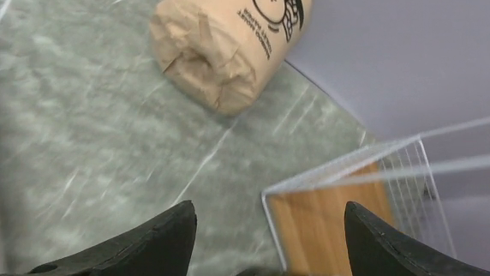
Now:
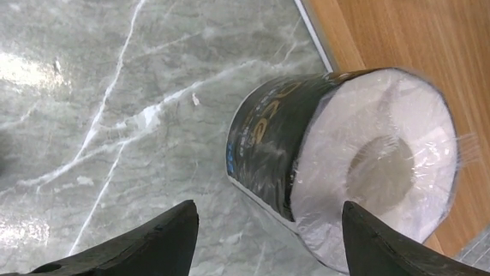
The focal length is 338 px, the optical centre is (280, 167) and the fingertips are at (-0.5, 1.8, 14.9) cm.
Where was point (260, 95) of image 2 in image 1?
out of view
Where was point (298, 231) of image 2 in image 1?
out of view
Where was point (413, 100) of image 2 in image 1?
out of view
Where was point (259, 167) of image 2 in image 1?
out of view
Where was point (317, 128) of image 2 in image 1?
out of view
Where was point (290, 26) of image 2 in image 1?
[261, 230]
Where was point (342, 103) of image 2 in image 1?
out of view
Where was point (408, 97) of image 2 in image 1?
out of view
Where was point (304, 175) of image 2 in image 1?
out of view
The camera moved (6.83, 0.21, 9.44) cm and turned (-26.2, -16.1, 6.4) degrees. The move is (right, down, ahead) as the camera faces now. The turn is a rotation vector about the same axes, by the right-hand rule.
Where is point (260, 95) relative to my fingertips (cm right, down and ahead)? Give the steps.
In image 1: out of view, so can't triangulate
Depth ~ 20.8 cm
Right of the camera = (x - centre x) * depth / focal length = (260 - 280) * 20.8 / 338 = -1.2 cm
Down from the camera = (y - centre y) * depth / focal length = (95 - 167) * 20.8 / 338 = -4.4 cm
From the fingertips = (right, down, depth) - fingertips = (-1.2, -4.4, 20.8) - (-0.5, 1.8, 14.9) = (-0.7, -6.2, 5.9) cm
Is that point where the fingertips would close? no
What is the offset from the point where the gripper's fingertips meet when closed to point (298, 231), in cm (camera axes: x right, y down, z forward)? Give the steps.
In image 1: out of view, so can't triangulate
Depth ~ 14.4 cm
Right of the camera = (x - centre x) * depth / focal length = (298 - 280) * 14.4 / 338 = 0.8 cm
Down from the camera = (y - centre y) * depth / focal length = (231 - 167) * 14.4 / 338 = 2.7 cm
From the fingertips = (right, down, depth) - fingertips = (0.8, 2.7, 14.4) - (-0.5, 1.8, 14.9) = (1.3, 0.9, -0.5) cm
Is that point where the fingertips would close? yes
